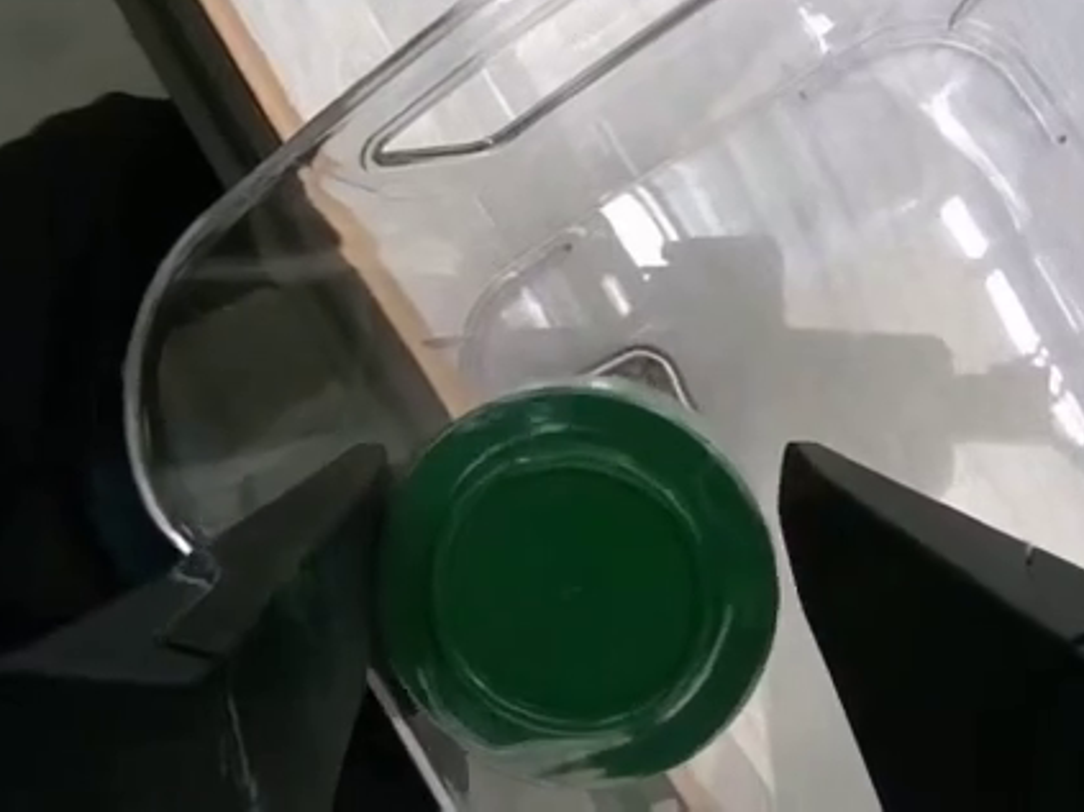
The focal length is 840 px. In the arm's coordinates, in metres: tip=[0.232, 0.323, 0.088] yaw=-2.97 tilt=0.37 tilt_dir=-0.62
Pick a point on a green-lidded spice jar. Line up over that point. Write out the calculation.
Green-lidded spice jar: pixel (583, 582)
Spot straight below the gripper: (605, 491)
Error right in the image ≈ 0.001 m
Error up in the image ≈ -0.004 m
Image right, in the arm's axes = (cos(yaw), sin(yaw)) = (cos(-2.97), sin(-2.97)) = (-0.985, -0.171)
Image up, in the arm's axes = (-sin(yaw), cos(yaw)) = (0.171, -0.985)
Move = error right × image right + error up × image up = 0.001 × (-0.985, -0.171) + (-0.004) × (0.171, -0.985) = (-0.002, 0.004) m
Goal = tip + move = (0.232, 0.323) + (-0.002, 0.004) = (0.230, 0.327) m
Distance to move = √((-0.002)² + 0.004²) = 0.004 m
Lined up before the move (within 0.02 m)? 0.004 < 0.02, so yes
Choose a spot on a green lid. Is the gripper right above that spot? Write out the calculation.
Green lid: pixel (480, 480)
Spot straight below the gripper: (605, 491)
Error right in the image ≈ -0.010 m
Error up in the image ≈ 0.007 m
Image right, in the arm's axes = (cos(yaw), sin(yaw)) = (cos(-2.97), sin(-2.97)) = (-0.985, -0.171)
Image up, in the arm's axes = (-sin(yaw), cos(yaw)) = (0.171, -0.985)
Move = error right × image right + error up × image up = -0.010 × (-0.985, -0.171) + 0.007 × (0.171, -0.985) = (0.011, -0.005) m
Goal = tip + move = (0.232, 0.323) + (0.011, -0.005) = (0.243, 0.318) m
Distance to move = √(0.011² + (-0.005)²) = 0.012 m
Lined up (within 0.02 m)? 0.012 < 0.02, so yes
